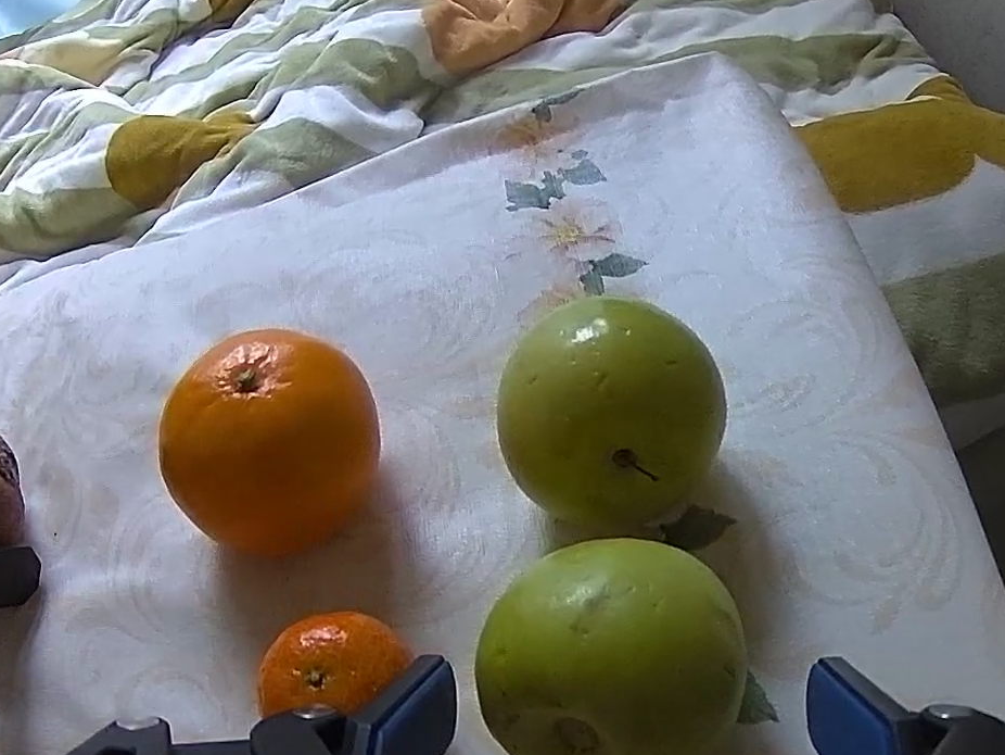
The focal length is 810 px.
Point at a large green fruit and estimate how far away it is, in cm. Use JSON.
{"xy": [612, 663], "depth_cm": 13.6}
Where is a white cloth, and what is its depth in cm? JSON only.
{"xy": [853, 550], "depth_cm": 18.4}
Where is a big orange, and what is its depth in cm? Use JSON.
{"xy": [268, 432], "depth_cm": 16.9}
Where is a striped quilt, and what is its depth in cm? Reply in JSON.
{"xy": [220, 79], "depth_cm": 69.8}
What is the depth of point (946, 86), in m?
0.55
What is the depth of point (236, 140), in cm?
56.2
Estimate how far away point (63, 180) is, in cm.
55.4
